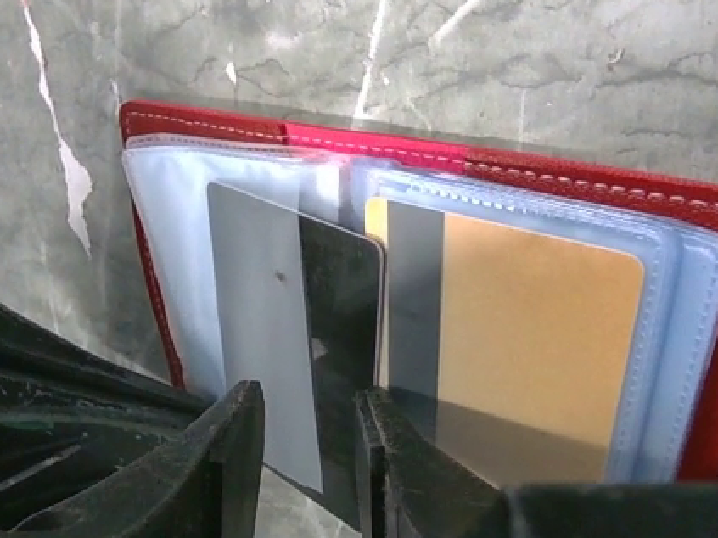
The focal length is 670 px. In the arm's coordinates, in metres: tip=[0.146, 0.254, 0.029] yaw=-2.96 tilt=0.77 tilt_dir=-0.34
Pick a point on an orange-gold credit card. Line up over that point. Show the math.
Orange-gold credit card: pixel (527, 338)
Going straight down, the gripper lands at: (345, 374)
Gap right in the image ≈ 0.042 m
Gap up in the image ≈ 0.027 m
Image right, in the arm's axes = (cos(yaw), sin(yaw)) = (cos(-2.96), sin(-2.96)) = (-0.984, -0.181)
Image up, in the arm's axes = (-sin(yaw), cos(yaw)) = (0.181, -0.984)
Move = gap right × image right + gap up × image up = 0.042 × (-0.984, -0.181) + 0.027 × (0.181, -0.984) = (-0.036, -0.034) m
Goal = tip + move = (0.146, 0.254) + (-0.036, -0.034) = (0.110, 0.220) m
Length of the move = √((-0.036)² + (-0.034)²) = 0.050 m
Lined up before the move (within 0.02 m)? 0.050 ≥ 0.02, so no
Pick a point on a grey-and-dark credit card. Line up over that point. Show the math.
Grey-and-dark credit card: pixel (263, 321)
Going straight down, the gripper lands at: (345, 374)
Gap right in the image ≈ -0.026 m
Gap up in the image ≈ 0.005 m
Image right, in the arm's axes = (cos(yaw), sin(yaw)) = (cos(-2.96), sin(-2.96)) = (-0.984, -0.181)
Image up, in the arm's axes = (-sin(yaw), cos(yaw)) = (0.181, -0.984)
Move = gap right × image right + gap up × image up = -0.026 × (-0.984, -0.181) + 0.005 × (0.181, -0.984) = (0.026, 0.000) m
Goal = tip + move = (0.146, 0.254) + (0.026, 0.000) = (0.172, 0.254) m
Length of the move = √(0.026² + 0.000²) = 0.026 m
Lined up before the move (within 0.02 m)? 0.026 ≥ 0.02, so no
